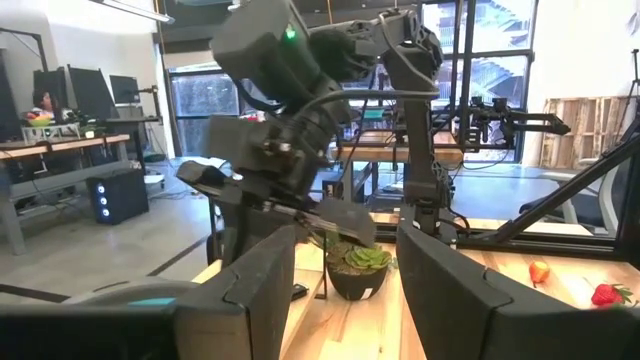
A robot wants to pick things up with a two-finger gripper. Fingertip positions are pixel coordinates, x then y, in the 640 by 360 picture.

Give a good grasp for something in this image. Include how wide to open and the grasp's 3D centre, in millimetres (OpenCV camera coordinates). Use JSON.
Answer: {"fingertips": [[522, 271], [556, 279]], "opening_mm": 50, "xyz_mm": [374, 159, 554]}

